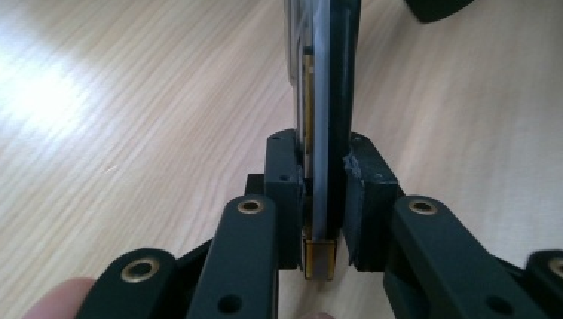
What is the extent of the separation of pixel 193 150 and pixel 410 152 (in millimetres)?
82

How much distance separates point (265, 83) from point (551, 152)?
11.0 centimetres

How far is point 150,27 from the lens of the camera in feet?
0.555

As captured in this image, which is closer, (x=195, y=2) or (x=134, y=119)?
(x=134, y=119)

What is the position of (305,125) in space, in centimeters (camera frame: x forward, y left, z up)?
(7.9, -0.6, 0.8)

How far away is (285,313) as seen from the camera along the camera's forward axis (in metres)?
0.095

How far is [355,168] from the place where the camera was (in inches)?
3.03

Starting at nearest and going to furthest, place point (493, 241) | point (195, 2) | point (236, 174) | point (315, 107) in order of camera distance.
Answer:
point (315, 107) → point (493, 241) → point (236, 174) → point (195, 2)

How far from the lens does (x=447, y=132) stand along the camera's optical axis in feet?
0.390

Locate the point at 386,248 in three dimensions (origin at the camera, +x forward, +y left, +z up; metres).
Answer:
(0.076, -0.025, -0.021)

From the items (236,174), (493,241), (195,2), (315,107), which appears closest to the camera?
(315,107)

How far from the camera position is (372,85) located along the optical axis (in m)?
0.133

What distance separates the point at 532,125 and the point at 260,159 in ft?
0.331

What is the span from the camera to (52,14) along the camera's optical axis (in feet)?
0.609

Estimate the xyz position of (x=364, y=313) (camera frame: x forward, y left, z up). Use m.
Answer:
(0.093, -0.024, -0.045)

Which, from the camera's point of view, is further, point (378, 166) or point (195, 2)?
point (195, 2)

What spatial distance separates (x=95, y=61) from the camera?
0.527 feet

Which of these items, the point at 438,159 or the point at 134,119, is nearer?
the point at 438,159

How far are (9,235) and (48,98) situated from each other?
0.219ft

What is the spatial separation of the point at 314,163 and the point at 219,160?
2.20 inches

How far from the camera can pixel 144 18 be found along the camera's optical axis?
0.570 ft

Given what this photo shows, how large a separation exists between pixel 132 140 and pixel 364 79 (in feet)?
0.330

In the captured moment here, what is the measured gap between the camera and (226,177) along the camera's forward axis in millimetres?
120
